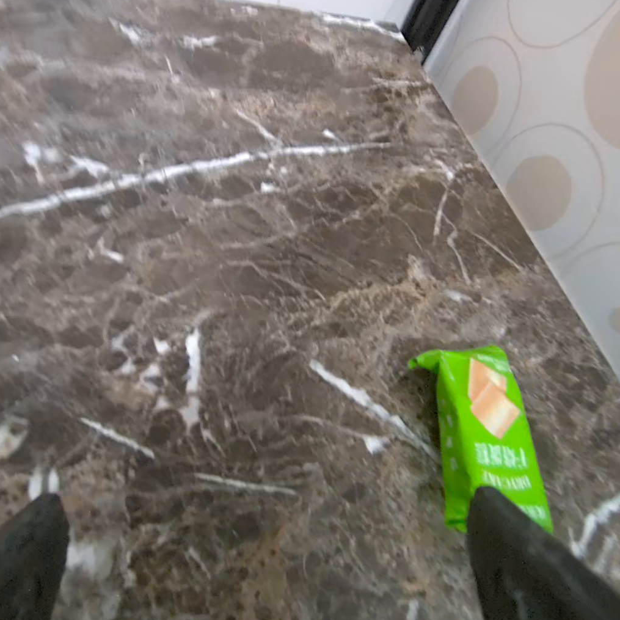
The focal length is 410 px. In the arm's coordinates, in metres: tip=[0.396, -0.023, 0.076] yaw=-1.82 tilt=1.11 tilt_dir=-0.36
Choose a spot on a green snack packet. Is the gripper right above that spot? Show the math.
Green snack packet: at (484, 434)
Going straight down, the gripper lands at: (229, 543)
Offset right in the picture ≈ 0.097 m
Offset up in the picture ≈ 0.036 m
Picture right, in the arm's axes = (cos(yaw), sin(yaw)) = (cos(-1.82), sin(-1.82)) = (-0.247, -0.969)
Picture up, in the arm's axes = (-sin(yaw), cos(yaw)) = (0.969, -0.247)
Move = offset right · picture right + offset up · picture up = 0.097 · (-0.247, -0.969) + 0.036 · (0.969, -0.247) = (0.011, -0.103) m
New position = tip + move = (0.396, -0.023) + (0.011, -0.103) = (0.407, -0.126) m
Distance to move = √(0.011² + (-0.103)²) = 0.104 m
Lined up (within 0.02 m)? 0.104 ≥ 0.02, so no
